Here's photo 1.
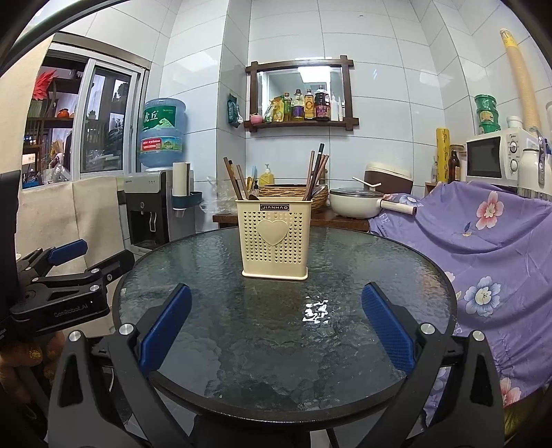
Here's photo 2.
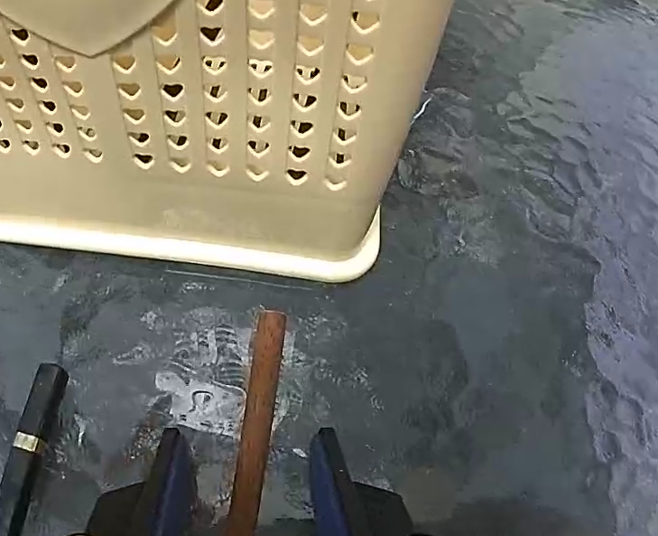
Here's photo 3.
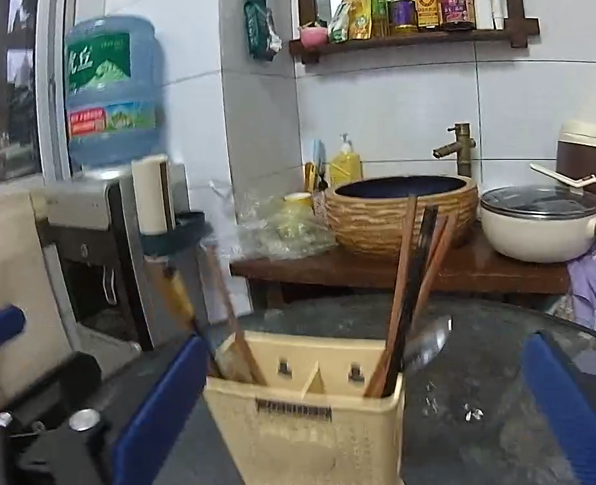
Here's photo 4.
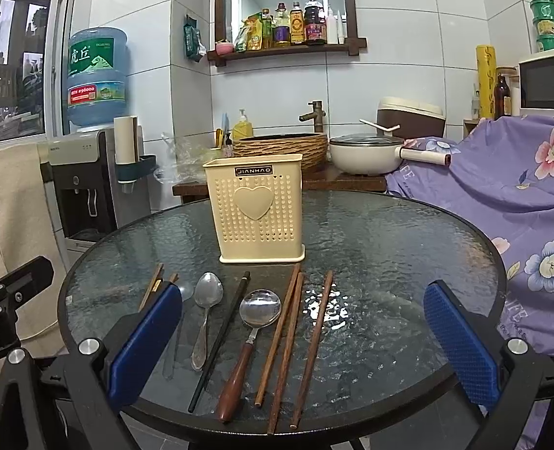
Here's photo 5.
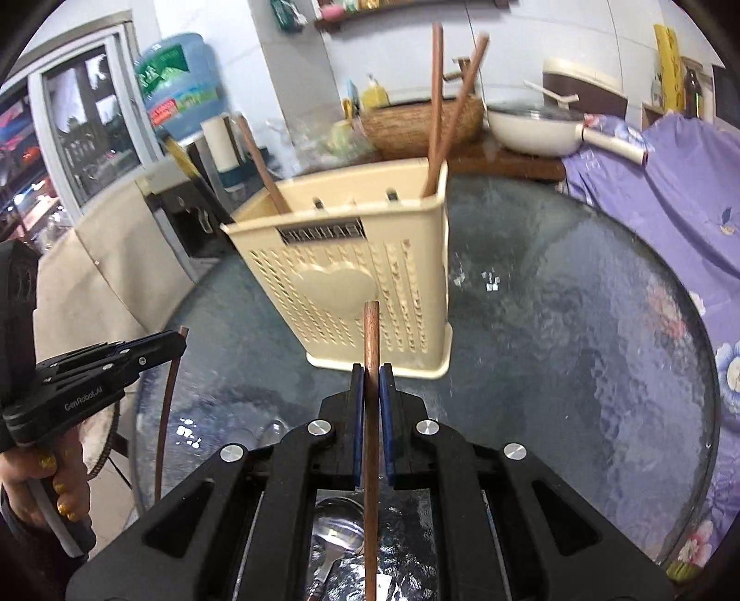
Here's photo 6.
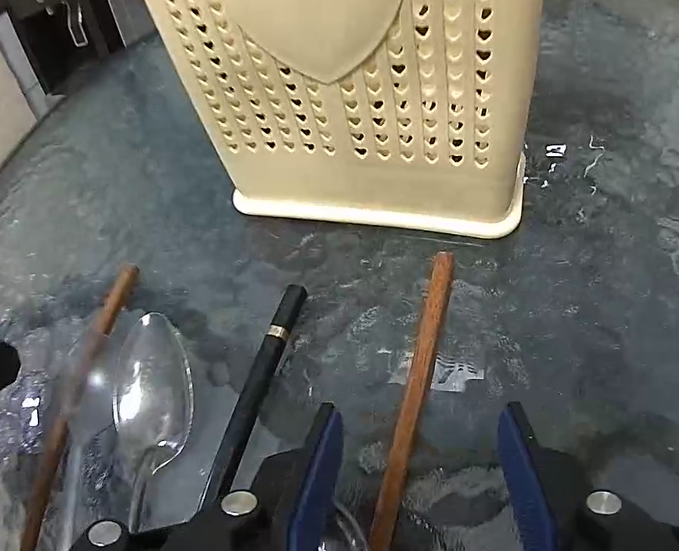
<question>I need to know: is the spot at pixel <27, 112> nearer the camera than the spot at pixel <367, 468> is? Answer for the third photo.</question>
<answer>No.</answer>
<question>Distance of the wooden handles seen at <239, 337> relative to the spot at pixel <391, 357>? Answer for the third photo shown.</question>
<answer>12.9 cm.</answer>
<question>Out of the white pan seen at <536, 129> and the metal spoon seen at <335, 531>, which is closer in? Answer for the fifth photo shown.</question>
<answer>The metal spoon.</answer>
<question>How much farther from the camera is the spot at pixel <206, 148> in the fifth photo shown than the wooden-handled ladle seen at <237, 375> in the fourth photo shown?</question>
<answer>41.7 cm.</answer>
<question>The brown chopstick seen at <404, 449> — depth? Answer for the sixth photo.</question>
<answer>14.0 cm.</answer>
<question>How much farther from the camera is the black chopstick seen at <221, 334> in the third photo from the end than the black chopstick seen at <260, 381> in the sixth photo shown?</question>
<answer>14.3 cm.</answer>
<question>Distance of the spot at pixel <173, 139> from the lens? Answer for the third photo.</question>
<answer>109.2 cm.</answer>
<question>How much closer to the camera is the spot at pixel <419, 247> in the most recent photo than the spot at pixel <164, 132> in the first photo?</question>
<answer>74.5 cm.</answer>
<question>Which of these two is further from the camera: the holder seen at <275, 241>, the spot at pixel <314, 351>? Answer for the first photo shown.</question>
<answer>The holder seen at <275, 241>.</answer>
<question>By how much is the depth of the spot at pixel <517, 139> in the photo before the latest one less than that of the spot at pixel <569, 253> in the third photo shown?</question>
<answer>12.9 cm.</answer>
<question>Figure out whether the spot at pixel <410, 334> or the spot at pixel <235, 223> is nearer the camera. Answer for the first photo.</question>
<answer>The spot at pixel <410, 334>.</answer>
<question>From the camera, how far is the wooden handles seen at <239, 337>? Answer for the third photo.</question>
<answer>33.0 cm.</answer>
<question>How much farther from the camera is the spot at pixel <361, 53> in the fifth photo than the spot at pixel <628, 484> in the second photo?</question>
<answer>69.0 cm.</answer>
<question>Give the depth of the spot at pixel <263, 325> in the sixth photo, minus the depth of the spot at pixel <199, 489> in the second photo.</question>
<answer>6.1 cm.</answer>
